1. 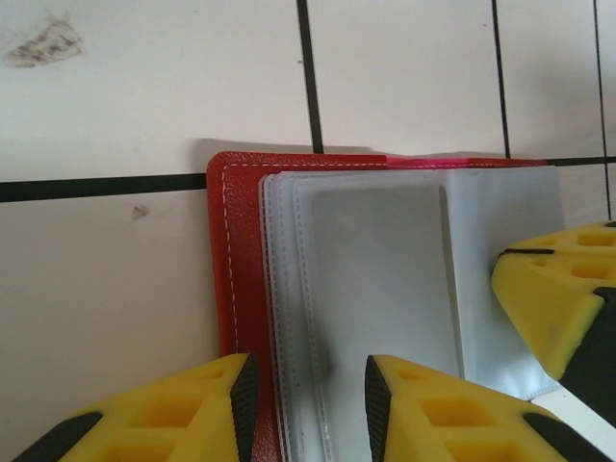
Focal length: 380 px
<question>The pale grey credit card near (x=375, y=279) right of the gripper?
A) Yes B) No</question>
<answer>A) Yes</answer>
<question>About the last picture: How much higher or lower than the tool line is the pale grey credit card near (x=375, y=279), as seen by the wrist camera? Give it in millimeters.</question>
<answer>Up: 11 mm</answer>
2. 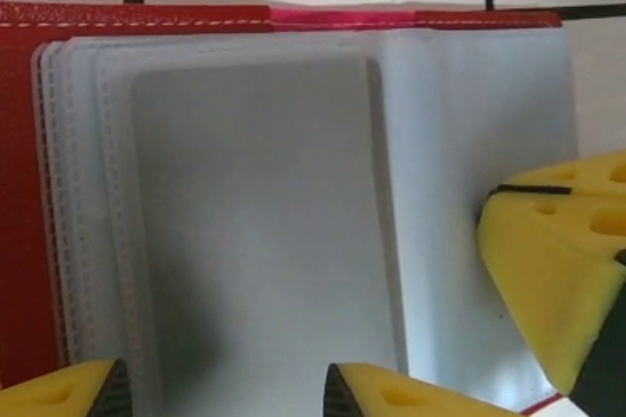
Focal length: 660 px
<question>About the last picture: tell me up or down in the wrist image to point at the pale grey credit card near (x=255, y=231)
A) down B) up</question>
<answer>B) up</answer>
